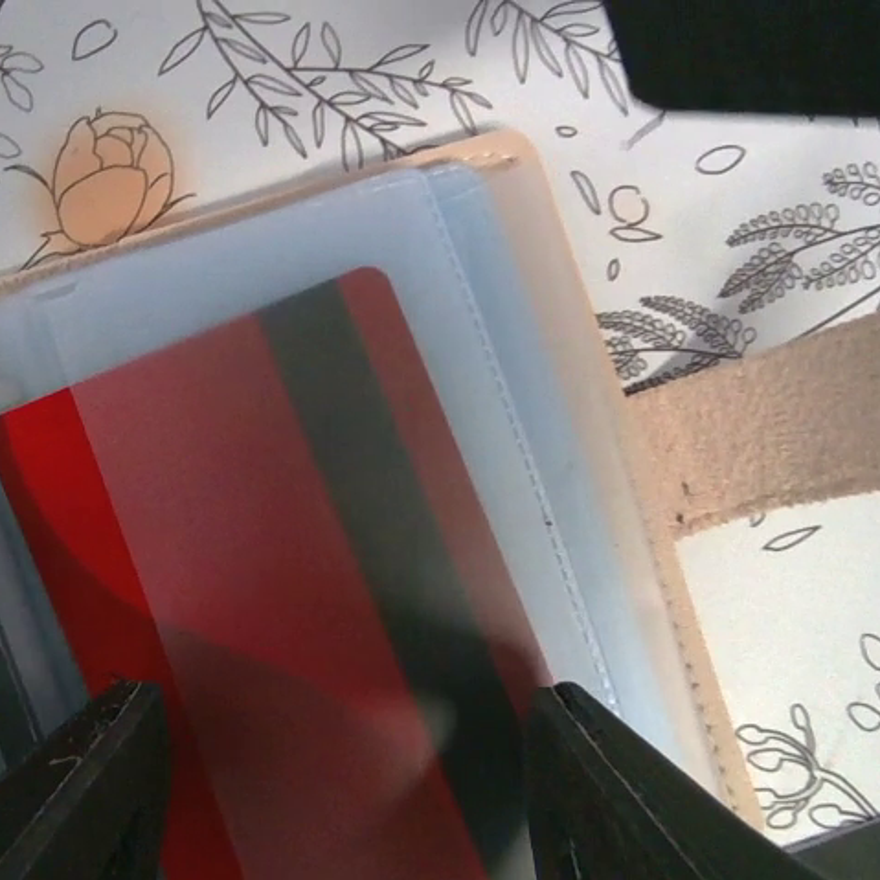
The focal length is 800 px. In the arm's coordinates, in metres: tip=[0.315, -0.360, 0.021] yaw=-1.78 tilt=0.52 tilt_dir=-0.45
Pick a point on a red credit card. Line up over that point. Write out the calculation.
Red credit card: at (248, 509)
Where the gripper would land: (349, 722)
Error right in the picture ≈ -0.011 m
Error up in the picture ≈ 0.025 m
Picture right, in the arm's axes = (cos(yaw), sin(yaw)) = (cos(-1.78), sin(-1.78)) = (-0.208, -0.978)
Picture up, in the arm's axes = (-sin(yaw), cos(yaw)) = (0.978, -0.208)
Move = error right × picture right + error up × picture up = -0.011 × (-0.208, -0.978) + 0.025 × (0.978, -0.208) = (0.027, 0.006) m
New position = tip + move = (0.315, -0.360) + (0.027, 0.006) = (0.342, -0.354) m
Distance to move = √(0.027² + 0.006²) = 0.028 m
Lined up to begin with (within 0.02 m)? 0.028 ≥ 0.02, so no
